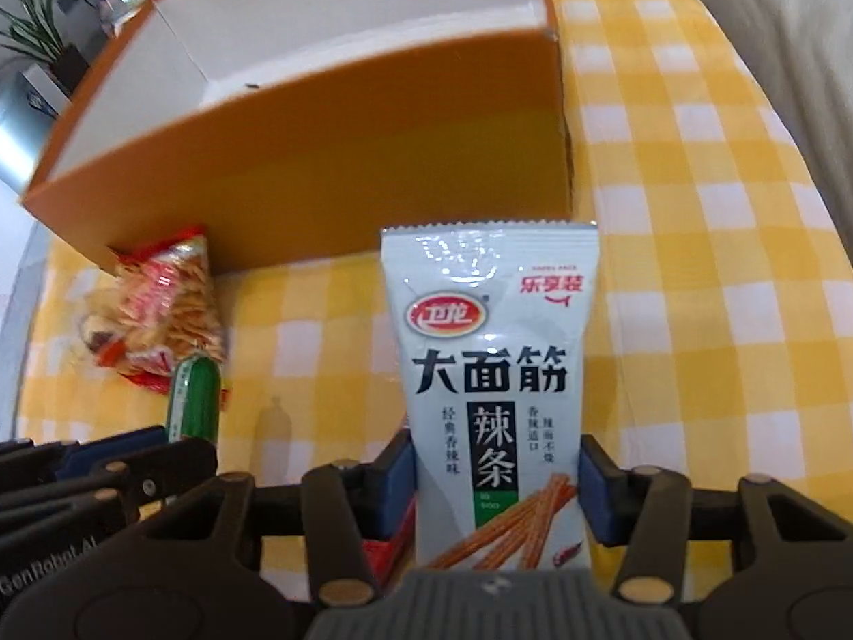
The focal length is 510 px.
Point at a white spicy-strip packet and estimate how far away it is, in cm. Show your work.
Position in the image: (488, 303)
Opposite edges: (405, 395), (581, 395)
Size in pixels = 581 - 405 = 176 px
Real size ≈ 4.4 cm
Depth = focal length * real size / size in pixels = 510 * 4.4 / 176 = 12.8 cm
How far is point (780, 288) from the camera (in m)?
0.220
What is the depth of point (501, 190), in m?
0.221
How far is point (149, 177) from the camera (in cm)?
18.8
